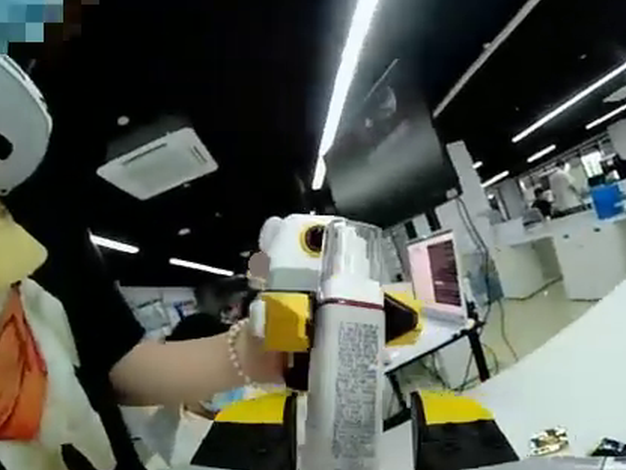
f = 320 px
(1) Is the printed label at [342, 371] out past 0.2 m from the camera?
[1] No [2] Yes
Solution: [1]
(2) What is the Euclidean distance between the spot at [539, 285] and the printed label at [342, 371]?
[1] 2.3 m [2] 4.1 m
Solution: [2]
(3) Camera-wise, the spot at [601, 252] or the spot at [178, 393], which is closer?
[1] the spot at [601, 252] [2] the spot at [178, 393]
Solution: [2]
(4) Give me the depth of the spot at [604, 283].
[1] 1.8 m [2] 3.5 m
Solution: [1]
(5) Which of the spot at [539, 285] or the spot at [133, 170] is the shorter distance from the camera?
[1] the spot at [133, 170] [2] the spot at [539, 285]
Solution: [1]
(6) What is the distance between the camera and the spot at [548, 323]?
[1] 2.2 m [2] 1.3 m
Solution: [1]
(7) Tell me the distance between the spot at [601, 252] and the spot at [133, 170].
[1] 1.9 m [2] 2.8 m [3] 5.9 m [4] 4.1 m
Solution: [4]
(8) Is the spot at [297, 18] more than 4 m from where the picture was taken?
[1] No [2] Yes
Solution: [1]
